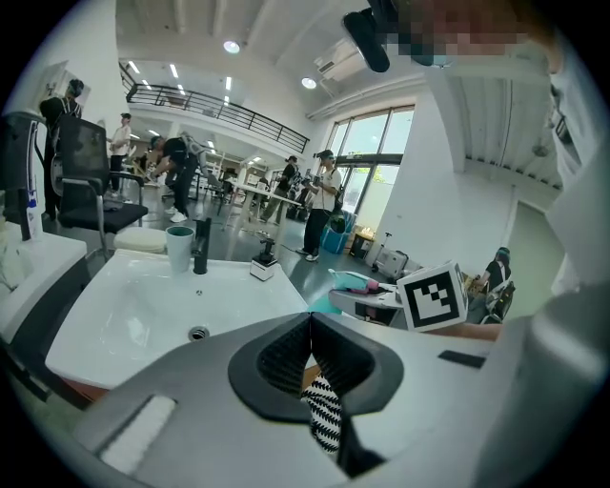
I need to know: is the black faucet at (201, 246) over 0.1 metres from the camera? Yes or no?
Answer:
Yes
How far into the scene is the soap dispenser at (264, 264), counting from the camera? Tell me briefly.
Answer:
Depth: 0.45 metres.
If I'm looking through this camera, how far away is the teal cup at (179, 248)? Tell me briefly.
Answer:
About 0.31 metres.
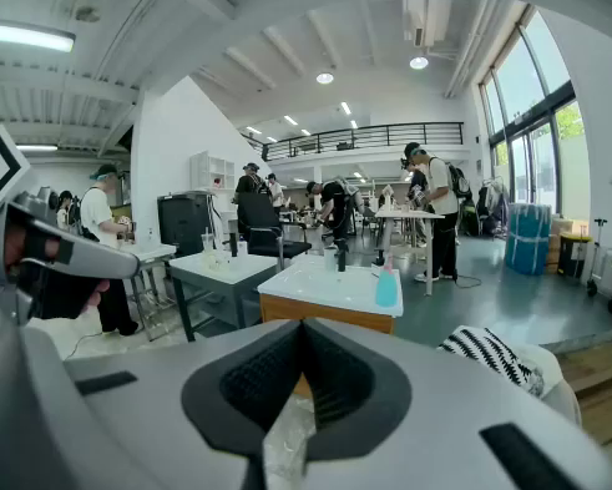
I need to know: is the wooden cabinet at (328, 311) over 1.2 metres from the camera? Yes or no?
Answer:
No
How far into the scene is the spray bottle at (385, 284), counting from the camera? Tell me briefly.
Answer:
Depth: 0.64 metres.
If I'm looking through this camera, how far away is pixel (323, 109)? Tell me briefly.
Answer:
About 5.60 metres.
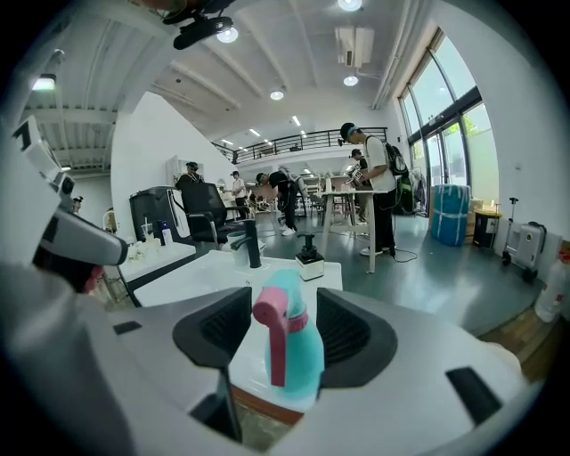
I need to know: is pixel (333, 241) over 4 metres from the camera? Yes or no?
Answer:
No
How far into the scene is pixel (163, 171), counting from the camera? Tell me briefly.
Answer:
Depth: 2.36 metres.
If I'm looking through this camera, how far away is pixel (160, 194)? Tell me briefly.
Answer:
About 1.45 metres.
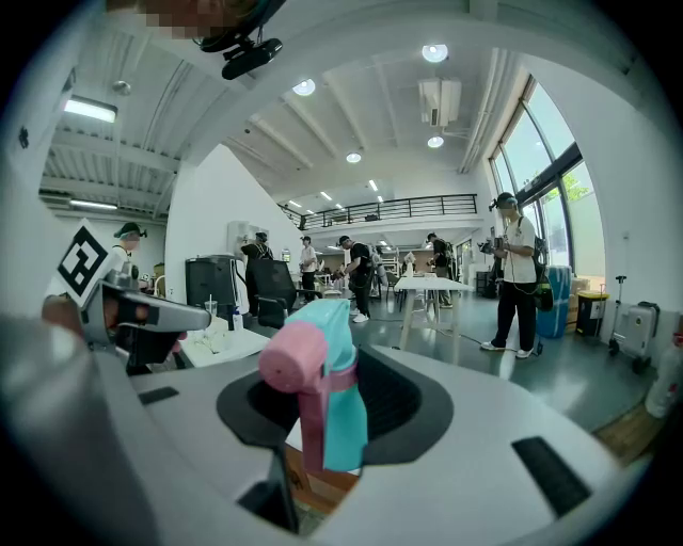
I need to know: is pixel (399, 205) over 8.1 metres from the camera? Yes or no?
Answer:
No
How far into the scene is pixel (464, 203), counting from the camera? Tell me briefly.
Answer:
Depth: 4.76 metres.
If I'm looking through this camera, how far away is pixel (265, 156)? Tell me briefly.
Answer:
About 5.56 metres.
